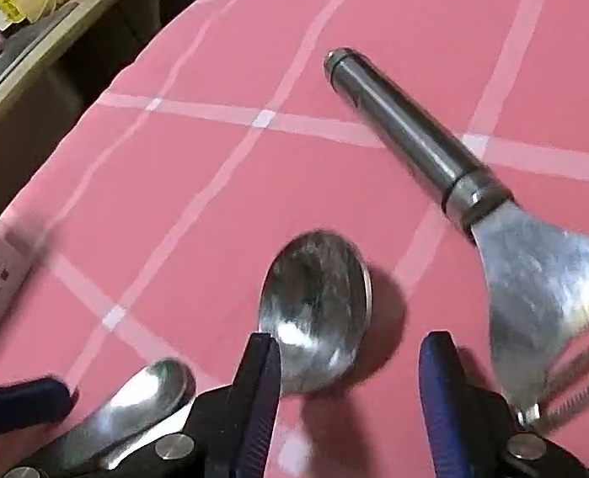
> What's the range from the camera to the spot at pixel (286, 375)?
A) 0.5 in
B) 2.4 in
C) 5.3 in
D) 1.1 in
C
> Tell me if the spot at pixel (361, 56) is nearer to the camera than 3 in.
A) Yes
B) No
B
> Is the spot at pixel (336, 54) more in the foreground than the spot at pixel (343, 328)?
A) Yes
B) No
B
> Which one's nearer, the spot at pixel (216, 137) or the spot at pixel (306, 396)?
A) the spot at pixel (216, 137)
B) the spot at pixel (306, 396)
B
